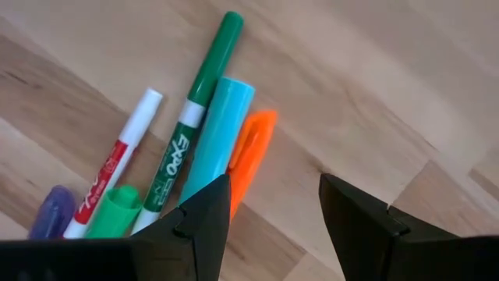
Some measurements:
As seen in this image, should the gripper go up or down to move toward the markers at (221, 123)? up
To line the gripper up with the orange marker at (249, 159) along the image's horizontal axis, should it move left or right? left
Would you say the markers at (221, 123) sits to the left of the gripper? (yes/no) Yes.
